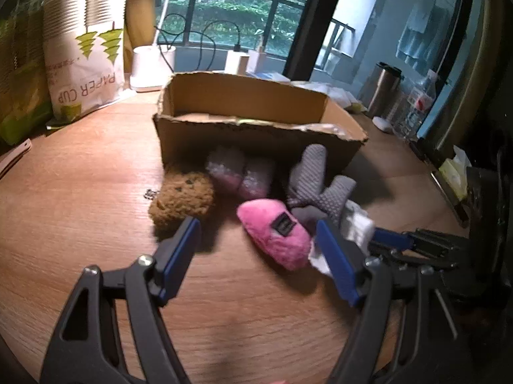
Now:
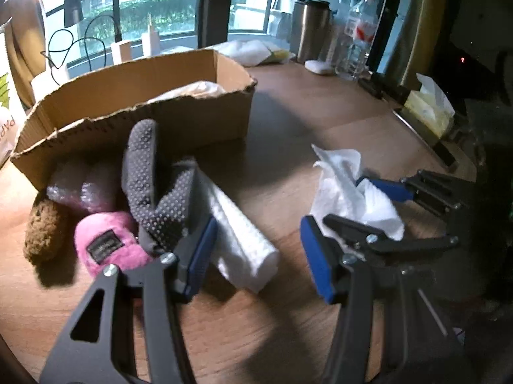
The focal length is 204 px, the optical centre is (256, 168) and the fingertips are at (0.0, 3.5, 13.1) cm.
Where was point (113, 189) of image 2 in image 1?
[269, 182]
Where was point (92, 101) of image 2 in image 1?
[220, 98]
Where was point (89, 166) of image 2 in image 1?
[247, 158]
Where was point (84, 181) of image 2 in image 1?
[246, 169]
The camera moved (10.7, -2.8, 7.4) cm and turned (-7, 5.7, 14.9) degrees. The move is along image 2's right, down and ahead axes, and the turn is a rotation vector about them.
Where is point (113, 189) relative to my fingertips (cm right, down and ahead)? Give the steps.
In image 1: (269, 182)
Lens distortion: too large to triangulate
Depth by eye ≈ 13.1 cm
Right of the camera ≈ -11.3 cm
Down from the camera ≈ 1.6 cm
From the fingertips = (right, down, depth) − fingertips = (-11.3, 1.6, 13.1) − (0.0, 3.5, 13.1) = (-11.3, -1.9, 0.0) cm
Between the fingers? no
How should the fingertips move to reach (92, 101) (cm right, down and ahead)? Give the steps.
In image 1: (220, 98)
Lens distortion: too large to triangulate
Depth by eye ≈ 19.4 cm
Right of the camera ≈ -21.8 cm
Down from the camera ≈ -9.0 cm
From the fingertips = (right, down, depth) − fingertips = (-21.8, -9.0, 19.4) − (0.0, 3.5, 13.1) = (-21.8, -12.5, 6.3) cm
Between the fingers? no
